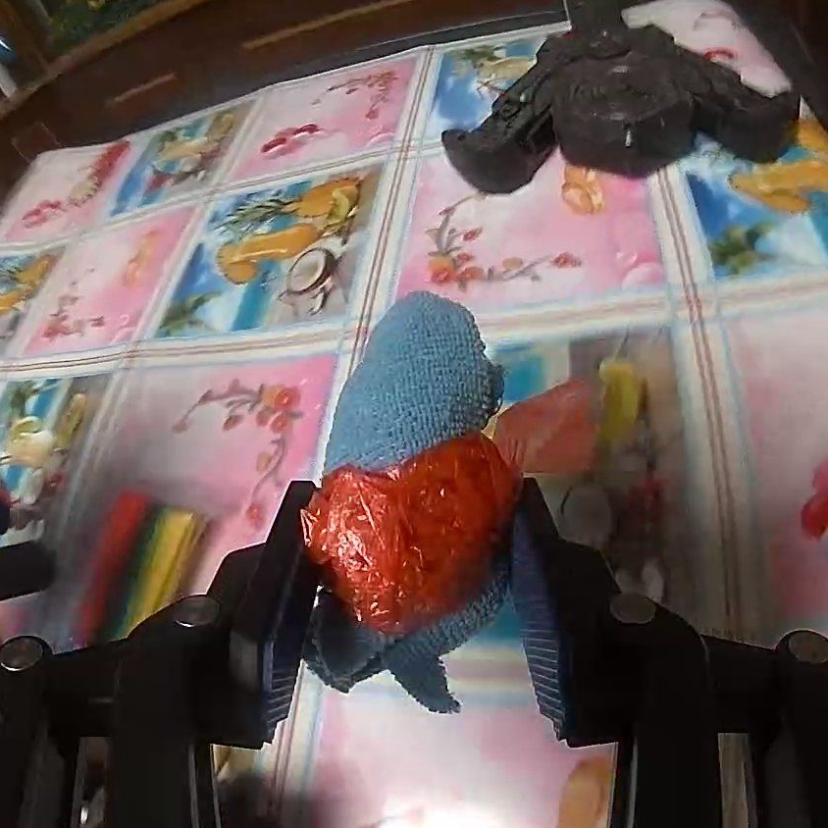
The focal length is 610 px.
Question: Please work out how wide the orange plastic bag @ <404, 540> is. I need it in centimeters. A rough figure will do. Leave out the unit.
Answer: 3

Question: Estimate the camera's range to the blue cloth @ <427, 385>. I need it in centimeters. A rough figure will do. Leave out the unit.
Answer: 10

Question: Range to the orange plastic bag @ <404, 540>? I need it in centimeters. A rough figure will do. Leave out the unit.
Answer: 9

